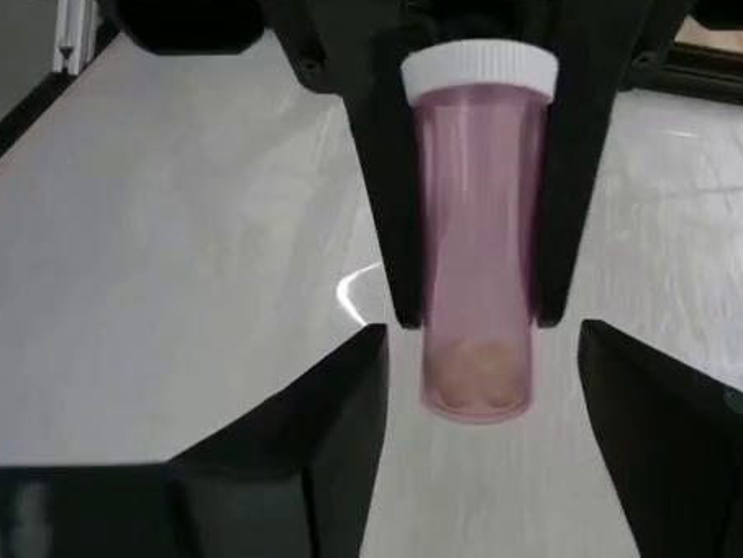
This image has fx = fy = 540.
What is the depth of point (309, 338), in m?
0.29
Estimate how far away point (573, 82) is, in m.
0.09
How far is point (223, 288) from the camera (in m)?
0.30
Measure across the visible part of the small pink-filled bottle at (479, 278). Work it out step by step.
Physical size ~ 6.2 cm
Opposite edges: (479, 40), (479, 422)
Size in the image = 422 - 40 = 382 px
